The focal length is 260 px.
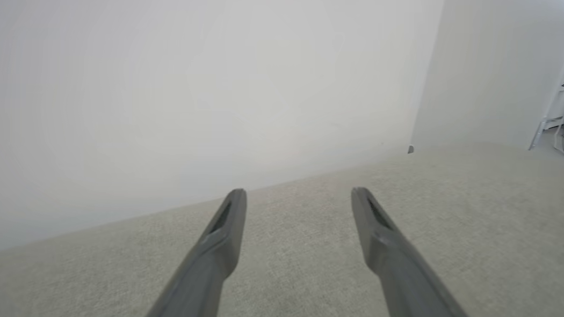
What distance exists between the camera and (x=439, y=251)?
0.725 feet

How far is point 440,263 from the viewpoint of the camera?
20.9 centimetres

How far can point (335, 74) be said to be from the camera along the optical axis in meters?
0.503

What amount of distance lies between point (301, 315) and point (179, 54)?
35.1 centimetres

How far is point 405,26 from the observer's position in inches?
21.09

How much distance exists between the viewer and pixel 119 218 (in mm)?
422

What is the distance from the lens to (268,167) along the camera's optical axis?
515 millimetres

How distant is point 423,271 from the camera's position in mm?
66

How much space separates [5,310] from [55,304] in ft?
0.120

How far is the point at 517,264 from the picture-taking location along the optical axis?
205 mm

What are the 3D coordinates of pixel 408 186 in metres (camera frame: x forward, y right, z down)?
(0.324, 0.158, 0.035)

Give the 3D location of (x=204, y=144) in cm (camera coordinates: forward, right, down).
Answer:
(44.0, -12.6, -2.3)

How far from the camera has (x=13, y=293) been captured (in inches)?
8.28

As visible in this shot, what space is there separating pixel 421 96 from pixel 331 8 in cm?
34.8

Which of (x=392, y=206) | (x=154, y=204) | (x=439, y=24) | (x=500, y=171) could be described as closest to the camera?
(x=392, y=206)

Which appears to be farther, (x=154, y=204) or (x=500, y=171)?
(x=154, y=204)

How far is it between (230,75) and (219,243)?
14.73 inches

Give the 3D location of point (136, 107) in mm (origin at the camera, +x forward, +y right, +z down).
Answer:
(376, -200, -71)

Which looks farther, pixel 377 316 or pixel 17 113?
pixel 17 113

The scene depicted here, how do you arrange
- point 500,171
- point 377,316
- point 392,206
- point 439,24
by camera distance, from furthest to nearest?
point 439,24 → point 500,171 → point 392,206 → point 377,316

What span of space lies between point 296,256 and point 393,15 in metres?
0.512

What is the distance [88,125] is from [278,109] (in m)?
0.278
